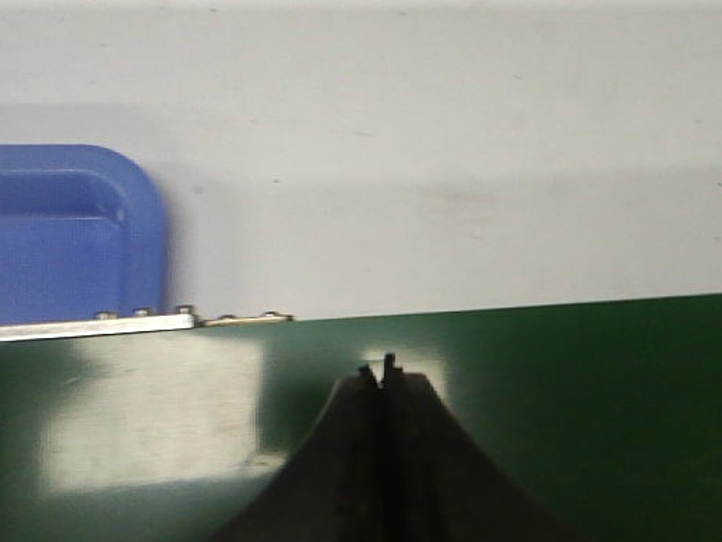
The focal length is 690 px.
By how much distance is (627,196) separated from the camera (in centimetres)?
31.9

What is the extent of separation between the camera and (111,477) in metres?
0.228

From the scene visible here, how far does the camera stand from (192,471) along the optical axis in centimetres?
22.9

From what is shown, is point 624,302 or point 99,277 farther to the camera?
point 99,277

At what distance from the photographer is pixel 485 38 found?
0.337m

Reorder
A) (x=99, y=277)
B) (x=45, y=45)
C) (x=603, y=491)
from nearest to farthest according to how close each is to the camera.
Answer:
(x=603, y=491) → (x=99, y=277) → (x=45, y=45)

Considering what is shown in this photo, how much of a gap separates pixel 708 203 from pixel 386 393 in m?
0.272

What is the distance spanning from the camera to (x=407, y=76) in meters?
0.331

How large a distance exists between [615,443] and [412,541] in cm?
17.7

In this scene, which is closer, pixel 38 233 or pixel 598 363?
pixel 598 363

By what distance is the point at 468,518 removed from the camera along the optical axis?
70 millimetres

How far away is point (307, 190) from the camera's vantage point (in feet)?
1.032

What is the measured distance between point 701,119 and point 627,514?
0.200 metres

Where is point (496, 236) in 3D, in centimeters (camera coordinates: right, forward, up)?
(6.2, 31.2, 1.6)

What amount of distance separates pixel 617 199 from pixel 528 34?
9.3 centimetres

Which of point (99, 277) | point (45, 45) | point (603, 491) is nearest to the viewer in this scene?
point (603, 491)

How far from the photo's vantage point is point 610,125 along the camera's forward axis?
0.329 metres

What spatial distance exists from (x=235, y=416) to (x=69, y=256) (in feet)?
0.398

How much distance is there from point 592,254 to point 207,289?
0.567 ft

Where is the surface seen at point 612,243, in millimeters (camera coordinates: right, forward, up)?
(115, 312, 12)

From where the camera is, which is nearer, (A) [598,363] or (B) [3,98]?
(A) [598,363]

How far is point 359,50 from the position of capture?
0.333 m

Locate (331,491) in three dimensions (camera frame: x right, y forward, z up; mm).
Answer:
(-3, 76, -24)
